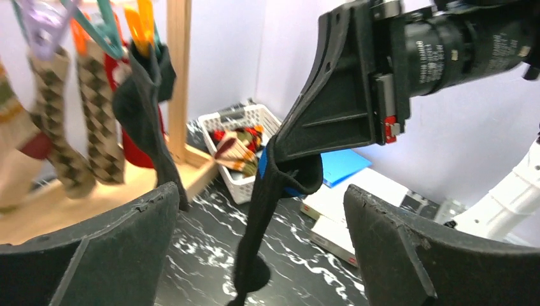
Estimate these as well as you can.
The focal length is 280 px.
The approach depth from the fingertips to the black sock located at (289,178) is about 3 centimeters.
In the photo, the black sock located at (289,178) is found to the right of the gripper.
